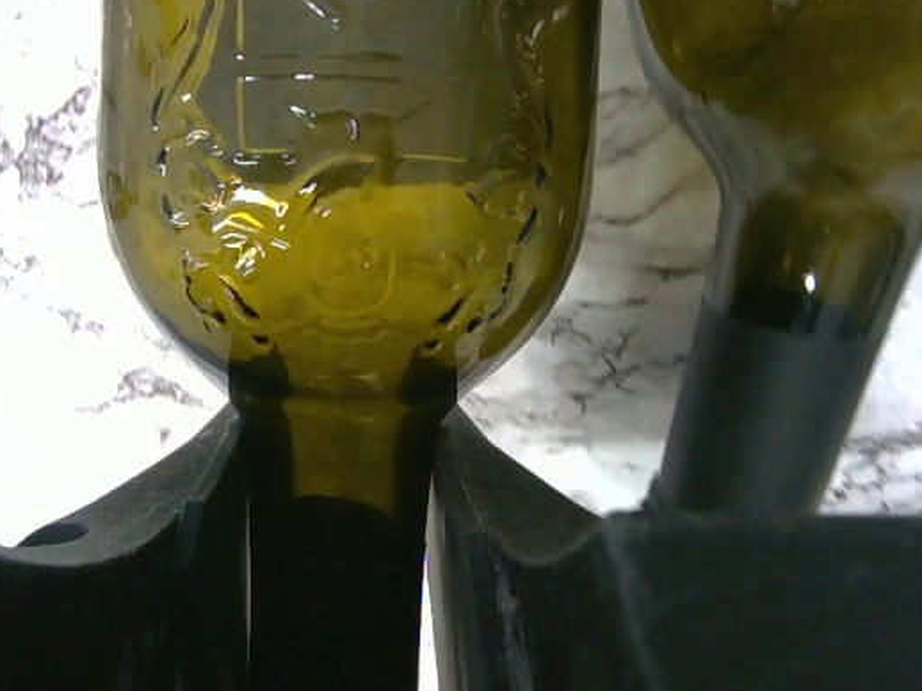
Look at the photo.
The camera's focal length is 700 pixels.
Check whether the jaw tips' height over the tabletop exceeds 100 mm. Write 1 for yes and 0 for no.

0

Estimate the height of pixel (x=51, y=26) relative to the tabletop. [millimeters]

0

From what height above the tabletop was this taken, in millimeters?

175

